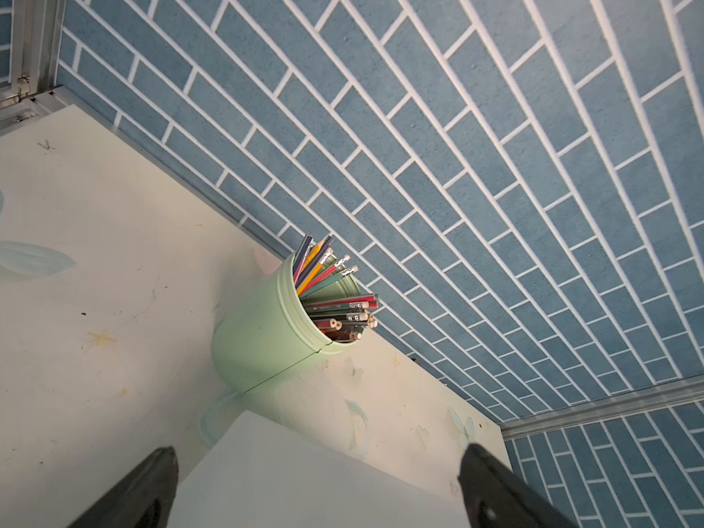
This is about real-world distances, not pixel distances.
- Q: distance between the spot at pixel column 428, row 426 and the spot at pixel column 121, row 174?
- 65.5 centimeters
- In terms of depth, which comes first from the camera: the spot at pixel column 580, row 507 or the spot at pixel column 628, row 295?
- the spot at pixel column 628, row 295
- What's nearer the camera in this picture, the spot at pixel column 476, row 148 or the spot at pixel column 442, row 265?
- the spot at pixel column 476, row 148
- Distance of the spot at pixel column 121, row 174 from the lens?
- 35.7 centimeters
